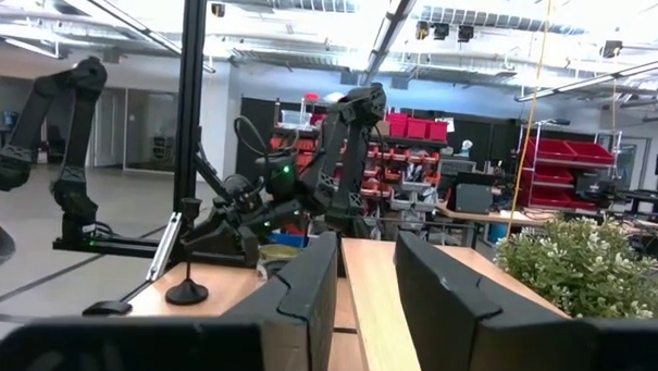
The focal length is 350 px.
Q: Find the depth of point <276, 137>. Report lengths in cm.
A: 282 cm
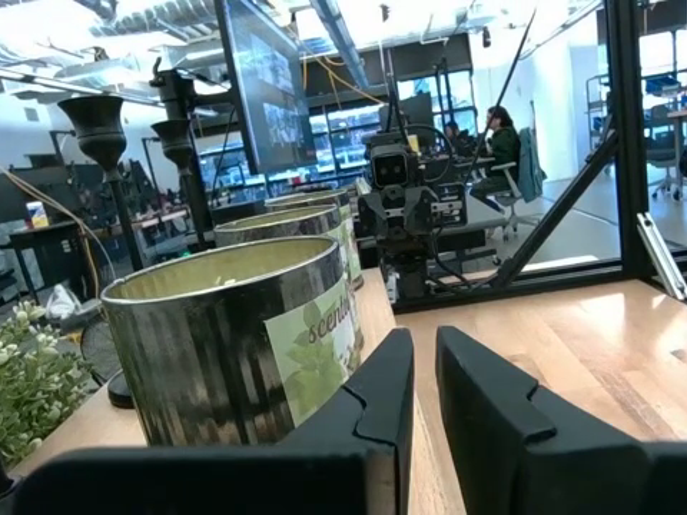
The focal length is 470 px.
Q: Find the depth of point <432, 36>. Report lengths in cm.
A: 443 cm
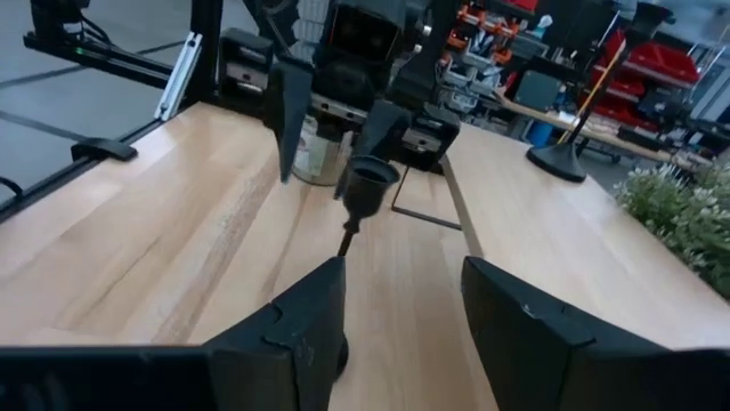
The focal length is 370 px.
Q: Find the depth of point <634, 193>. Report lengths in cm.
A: 36 cm
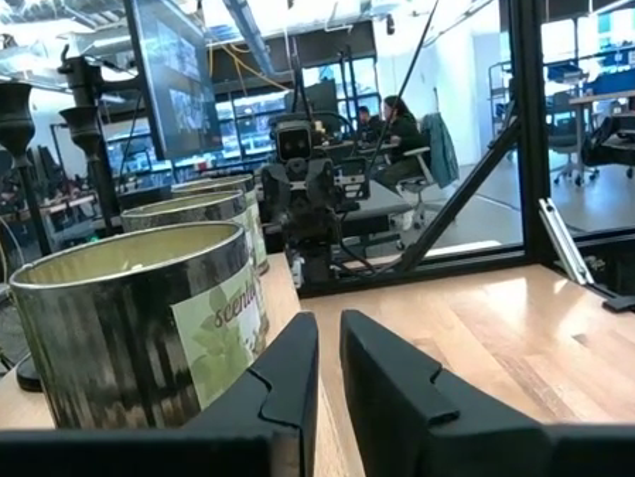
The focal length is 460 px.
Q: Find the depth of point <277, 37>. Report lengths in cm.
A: 449 cm
